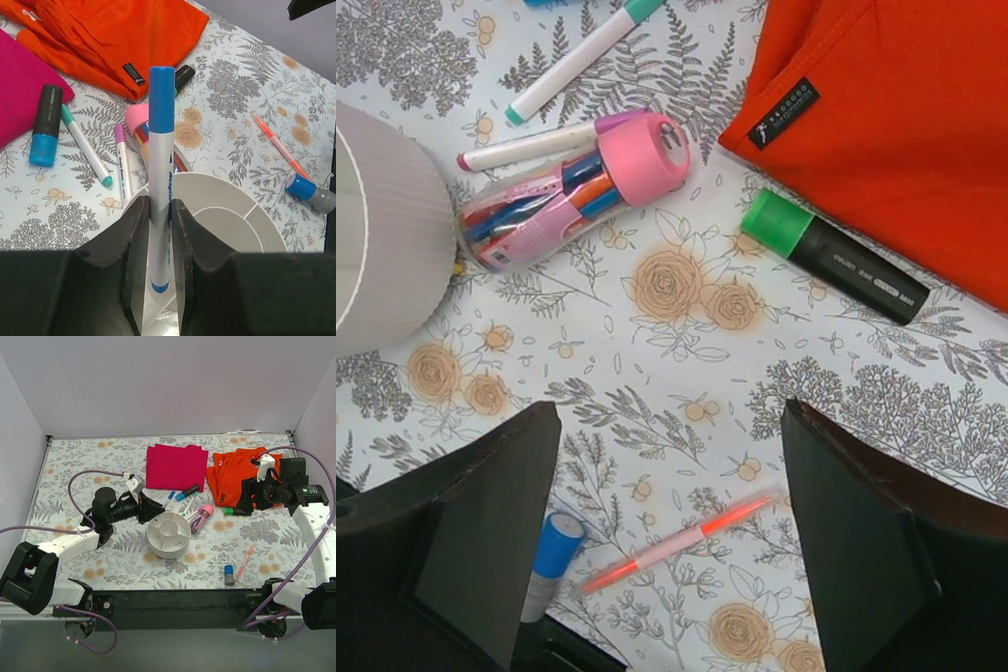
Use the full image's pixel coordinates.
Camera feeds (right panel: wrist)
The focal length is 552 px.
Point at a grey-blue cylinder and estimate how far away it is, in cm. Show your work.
Location: (550, 561)
Edges: (542, 618), (567, 513)
Size in the image = √((567 - 542)² + (618 - 513)²) = 108 px
True size ≈ 7.1 cm
Distance from the camera = focal length × true size / size in the image = 552 × 7.1 / 108 = 36.3 cm
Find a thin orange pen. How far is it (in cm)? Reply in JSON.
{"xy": [680, 540], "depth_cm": 33.4}
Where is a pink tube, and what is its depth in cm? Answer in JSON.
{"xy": [576, 196], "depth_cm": 29.3}
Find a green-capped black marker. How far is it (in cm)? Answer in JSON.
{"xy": [834, 259], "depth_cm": 29.1}
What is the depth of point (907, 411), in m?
0.305
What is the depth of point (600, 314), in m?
0.338
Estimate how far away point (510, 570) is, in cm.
10.8
